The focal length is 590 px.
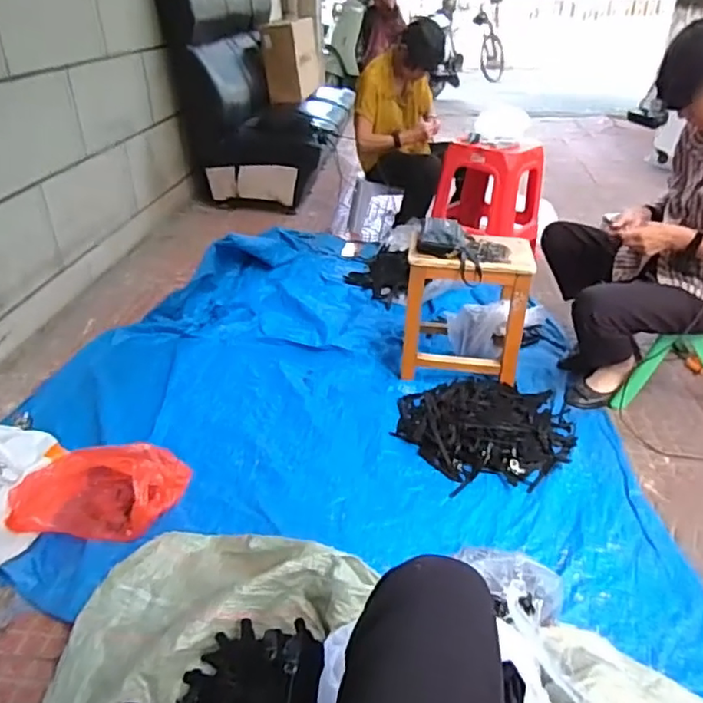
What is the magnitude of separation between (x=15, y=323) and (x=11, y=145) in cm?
49.3

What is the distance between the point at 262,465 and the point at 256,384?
0.326m

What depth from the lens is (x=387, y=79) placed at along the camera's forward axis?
224.1cm

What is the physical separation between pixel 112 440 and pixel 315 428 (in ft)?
1.590

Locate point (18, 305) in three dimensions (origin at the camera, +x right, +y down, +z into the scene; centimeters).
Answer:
(-95.4, -13.3, 169.5)

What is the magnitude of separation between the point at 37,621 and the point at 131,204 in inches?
64.08

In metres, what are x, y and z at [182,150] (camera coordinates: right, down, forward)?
(-0.740, -0.881, 2.592)

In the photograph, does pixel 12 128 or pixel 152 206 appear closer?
pixel 12 128

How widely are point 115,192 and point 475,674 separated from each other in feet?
6.818

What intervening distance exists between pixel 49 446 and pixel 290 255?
1.206 m

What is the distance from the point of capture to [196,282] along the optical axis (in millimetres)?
1905

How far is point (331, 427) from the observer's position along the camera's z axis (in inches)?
57.91

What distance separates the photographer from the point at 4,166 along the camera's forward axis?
1.619 metres

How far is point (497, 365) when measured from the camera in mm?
1639

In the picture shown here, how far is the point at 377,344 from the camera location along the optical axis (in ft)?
5.885

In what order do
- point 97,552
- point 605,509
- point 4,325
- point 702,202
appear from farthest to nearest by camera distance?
point 4,325 → point 702,202 → point 605,509 → point 97,552

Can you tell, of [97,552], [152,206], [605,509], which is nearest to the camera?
[97,552]

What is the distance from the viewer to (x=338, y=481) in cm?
133.0

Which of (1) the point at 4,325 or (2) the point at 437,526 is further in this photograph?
(1) the point at 4,325

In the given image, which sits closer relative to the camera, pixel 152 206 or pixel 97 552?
pixel 97 552

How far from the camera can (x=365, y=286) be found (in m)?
2.144

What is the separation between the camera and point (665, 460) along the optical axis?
141.4cm

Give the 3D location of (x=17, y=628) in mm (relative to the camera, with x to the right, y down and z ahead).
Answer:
(-573, 475, 1017)
